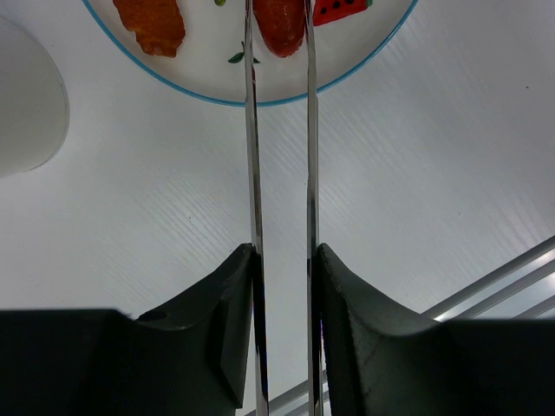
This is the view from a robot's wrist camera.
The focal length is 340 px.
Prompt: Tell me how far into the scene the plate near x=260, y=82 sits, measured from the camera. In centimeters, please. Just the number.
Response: 20.8

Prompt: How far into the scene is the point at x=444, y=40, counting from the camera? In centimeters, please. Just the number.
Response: 20.3

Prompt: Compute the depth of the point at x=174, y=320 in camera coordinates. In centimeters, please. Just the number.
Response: 7.0

